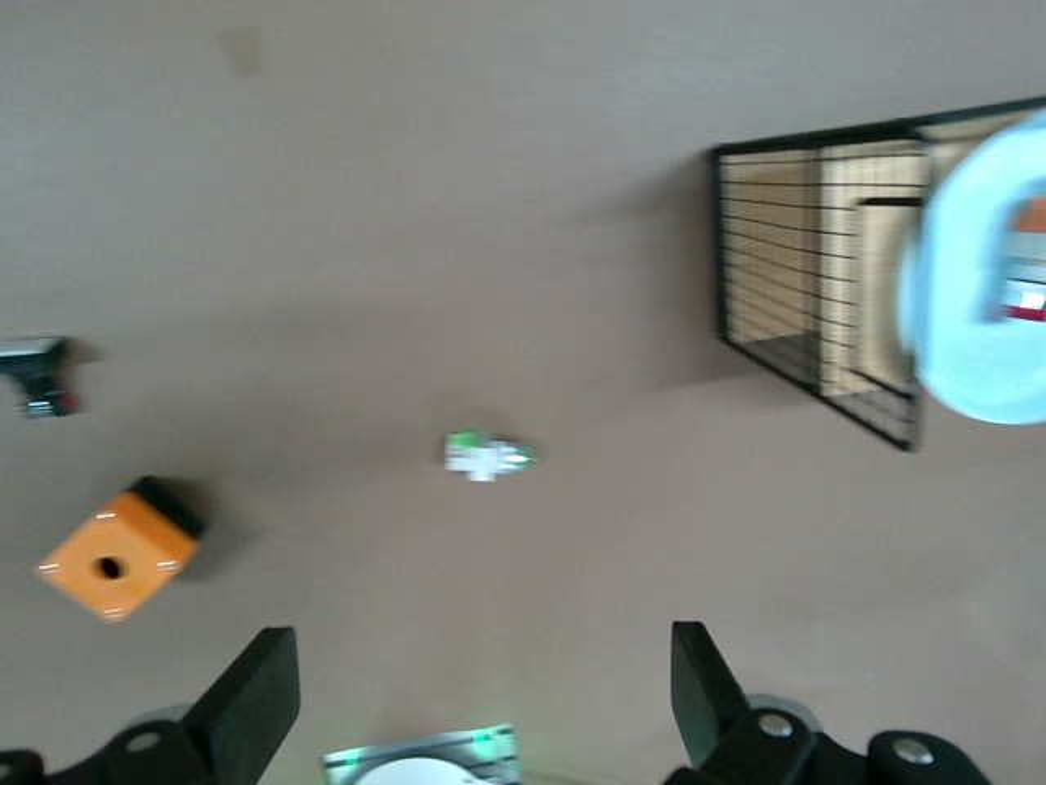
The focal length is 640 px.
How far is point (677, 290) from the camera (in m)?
0.52
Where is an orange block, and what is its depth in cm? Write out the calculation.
Pixel: (116, 553)
Edges: (97, 513), (160, 588)
Apparent size = √((160 - 97)² + (588 - 513)²) = 98 px
Real size ≈ 7.4 cm
Distance = focal length × real size / apparent size = 640 × 7.4 / 98 = 48.3 cm
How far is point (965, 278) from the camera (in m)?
0.38
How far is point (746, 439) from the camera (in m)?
0.58
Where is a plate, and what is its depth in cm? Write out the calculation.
Pixel: (973, 327)
Edges: (970, 152), (970, 417)
Apparent size = 417 - 152 = 265 px
Real size ≈ 16.5 cm
Distance = focal length × real size / apparent size = 640 × 16.5 / 265 = 39.8 cm
